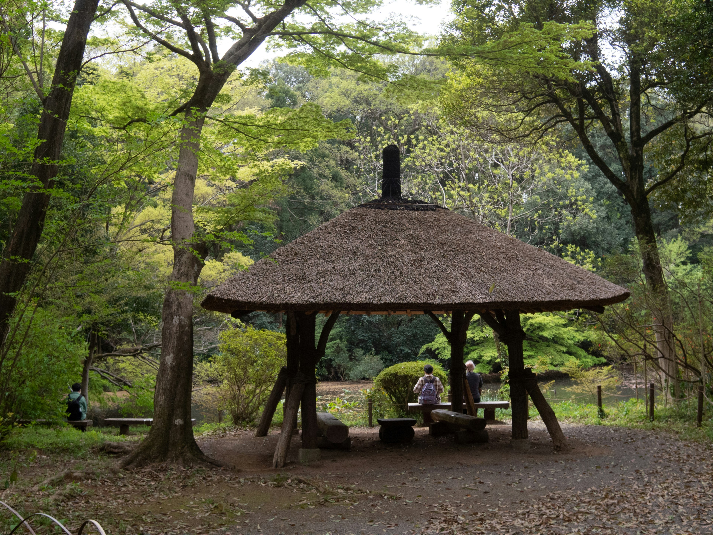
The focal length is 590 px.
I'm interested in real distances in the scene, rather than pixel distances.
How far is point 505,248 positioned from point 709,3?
5138mm

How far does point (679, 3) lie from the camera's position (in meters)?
11.3

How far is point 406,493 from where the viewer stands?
6.53 m

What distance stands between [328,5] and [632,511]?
7975 millimetres

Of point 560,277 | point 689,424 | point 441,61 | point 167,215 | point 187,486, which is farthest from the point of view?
point 441,61

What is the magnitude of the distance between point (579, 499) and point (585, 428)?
16.5 feet

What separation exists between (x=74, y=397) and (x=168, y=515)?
711 centimetres

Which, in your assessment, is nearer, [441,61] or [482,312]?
[482,312]

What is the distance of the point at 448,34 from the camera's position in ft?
46.2

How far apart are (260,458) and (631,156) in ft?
33.7

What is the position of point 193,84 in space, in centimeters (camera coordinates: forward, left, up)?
(1022, 281, 315)

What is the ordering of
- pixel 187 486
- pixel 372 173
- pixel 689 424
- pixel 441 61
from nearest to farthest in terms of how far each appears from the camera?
pixel 187 486 < pixel 689 424 < pixel 372 173 < pixel 441 61

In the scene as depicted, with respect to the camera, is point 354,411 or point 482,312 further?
point 354,411

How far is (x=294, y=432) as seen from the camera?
10.9 metres

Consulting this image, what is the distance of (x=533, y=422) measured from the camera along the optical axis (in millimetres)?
12555

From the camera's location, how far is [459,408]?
10.9 metres

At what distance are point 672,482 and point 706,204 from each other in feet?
26.4

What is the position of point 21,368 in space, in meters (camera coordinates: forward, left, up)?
(8.64, 4.89, -1.48)

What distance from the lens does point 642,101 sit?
81.0 feet

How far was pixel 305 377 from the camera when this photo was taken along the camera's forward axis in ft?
27.6

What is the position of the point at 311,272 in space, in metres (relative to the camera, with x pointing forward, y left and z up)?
(8.17, 0.62, -0.07)

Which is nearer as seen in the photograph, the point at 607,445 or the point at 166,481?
the point at 166,481

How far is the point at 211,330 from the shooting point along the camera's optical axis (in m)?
19.0
